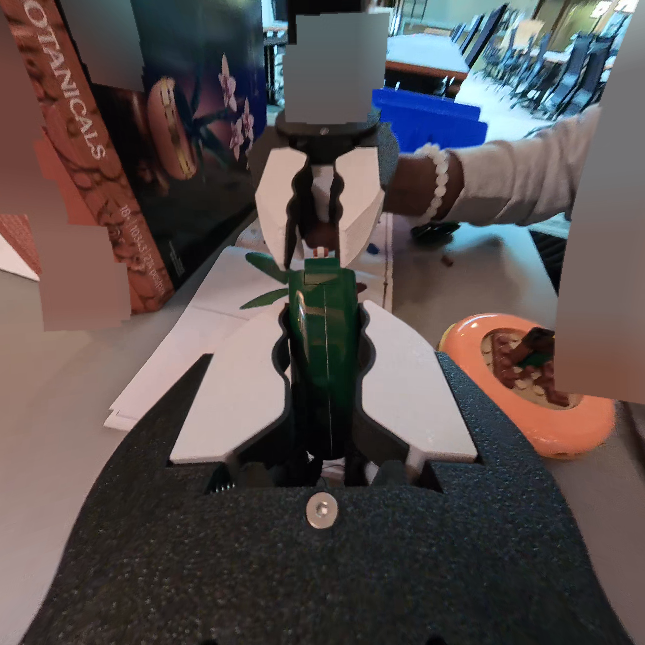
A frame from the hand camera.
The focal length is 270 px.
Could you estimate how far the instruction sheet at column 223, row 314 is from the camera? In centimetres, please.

23.4 cm.

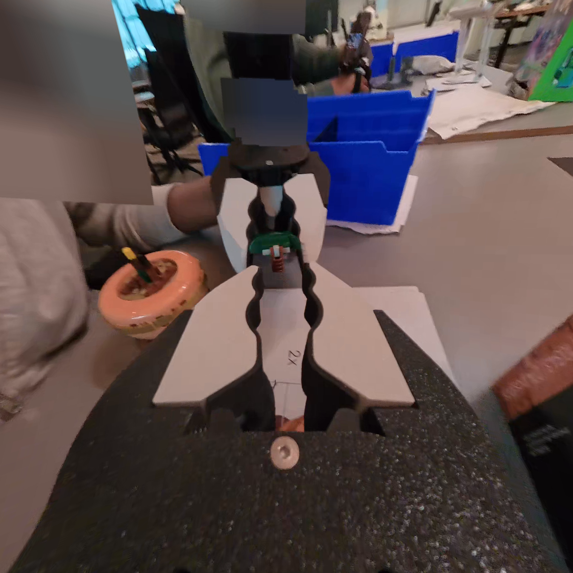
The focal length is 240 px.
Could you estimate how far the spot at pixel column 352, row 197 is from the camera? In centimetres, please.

29.7 cm.

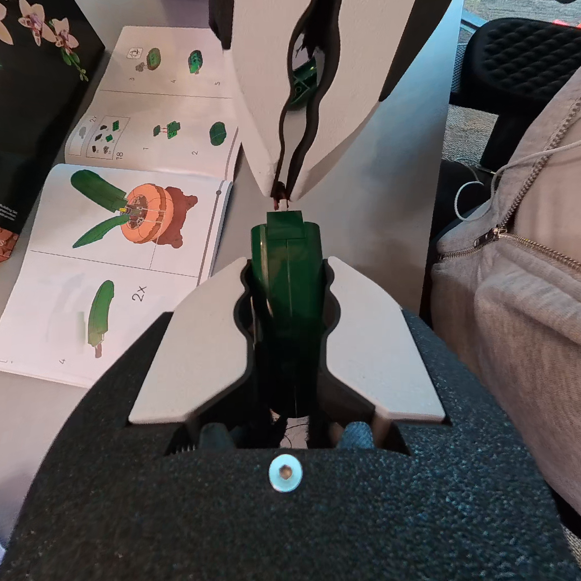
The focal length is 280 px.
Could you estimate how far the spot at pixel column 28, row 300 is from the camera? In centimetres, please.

24.2 cm.

